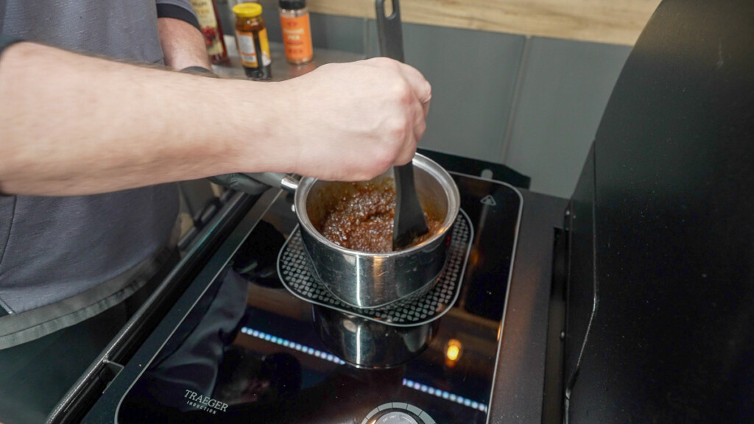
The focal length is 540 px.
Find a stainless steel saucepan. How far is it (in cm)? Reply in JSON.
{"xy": [371, 267], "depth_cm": 48.2}
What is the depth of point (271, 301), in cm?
56.7
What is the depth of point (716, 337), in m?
0.277
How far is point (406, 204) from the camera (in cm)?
55.1
